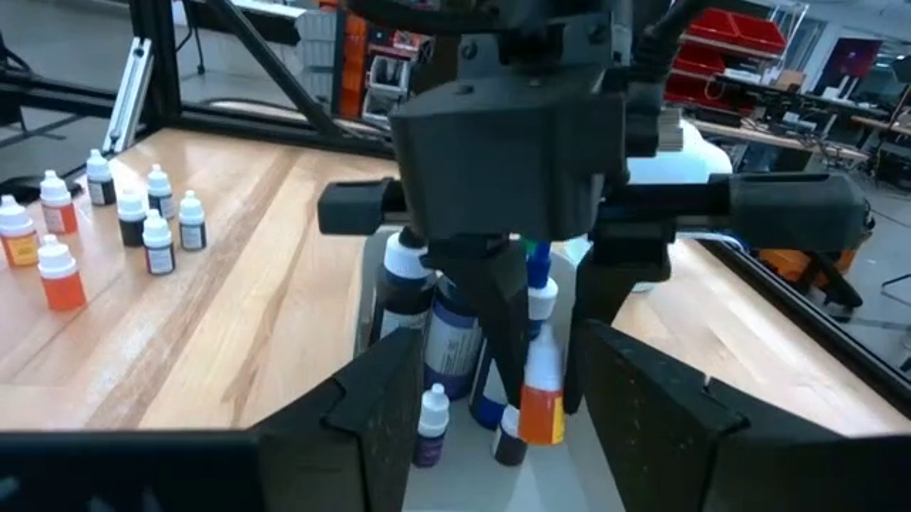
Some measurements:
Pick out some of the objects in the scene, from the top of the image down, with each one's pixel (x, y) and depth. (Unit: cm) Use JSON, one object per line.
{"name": "red storage bin", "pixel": [691, 59], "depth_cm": 384.1}
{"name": "black bottle with white cap", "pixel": [100, 182], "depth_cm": 40.6}
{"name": "black bottle with white cap", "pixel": [161, 199], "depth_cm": 40.5}
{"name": "black bottle with white cap", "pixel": [131, 208], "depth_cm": 35.6}
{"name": "black bottle with white cap", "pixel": [157, 235], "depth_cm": 33.1}
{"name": "black bottle with white cap", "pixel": [194, 236], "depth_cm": 37.4}

